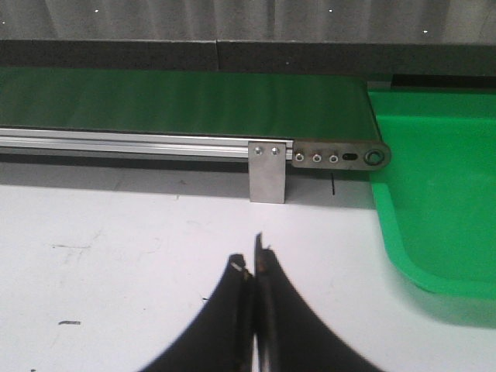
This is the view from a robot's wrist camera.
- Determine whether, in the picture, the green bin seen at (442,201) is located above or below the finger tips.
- above
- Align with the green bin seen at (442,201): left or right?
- right
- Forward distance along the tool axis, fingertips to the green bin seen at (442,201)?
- around 23.6 cm
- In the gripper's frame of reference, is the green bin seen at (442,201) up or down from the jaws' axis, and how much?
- 7.9 cm down
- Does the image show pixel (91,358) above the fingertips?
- no
